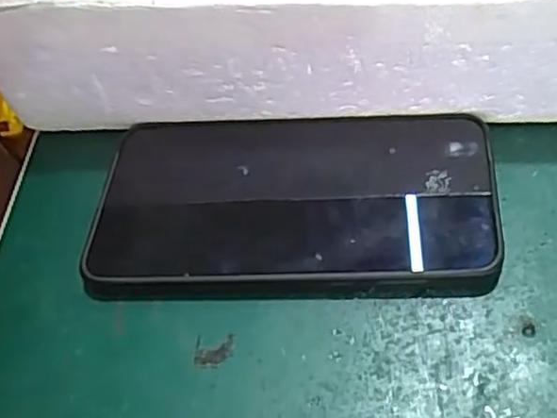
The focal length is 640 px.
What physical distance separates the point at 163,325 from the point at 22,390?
0.054 meters

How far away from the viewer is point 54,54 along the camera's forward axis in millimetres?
276

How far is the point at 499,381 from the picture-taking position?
0.230 meters

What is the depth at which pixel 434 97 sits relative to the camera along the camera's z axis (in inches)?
10.71

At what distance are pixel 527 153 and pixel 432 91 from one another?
0.054 meters

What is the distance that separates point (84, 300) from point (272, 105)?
0.359 feet

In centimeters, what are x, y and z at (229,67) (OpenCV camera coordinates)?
(-1.9, -6.0, 27.1)

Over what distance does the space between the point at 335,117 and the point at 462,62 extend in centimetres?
6.6

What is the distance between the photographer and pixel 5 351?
0.281 metres

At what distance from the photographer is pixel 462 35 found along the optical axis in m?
0.238

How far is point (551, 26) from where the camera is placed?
228 millimetres

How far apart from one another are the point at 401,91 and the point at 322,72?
0.035 meters

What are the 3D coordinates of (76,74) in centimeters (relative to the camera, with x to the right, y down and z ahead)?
(-8.2, -5.8, 28.6)

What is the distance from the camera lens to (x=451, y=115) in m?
0.280

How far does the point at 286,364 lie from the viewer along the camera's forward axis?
25.0cm

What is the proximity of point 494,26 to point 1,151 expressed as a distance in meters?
0.351

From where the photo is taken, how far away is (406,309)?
0.251 metres

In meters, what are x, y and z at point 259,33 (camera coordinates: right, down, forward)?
(-0.006, -0.069, 0.252)
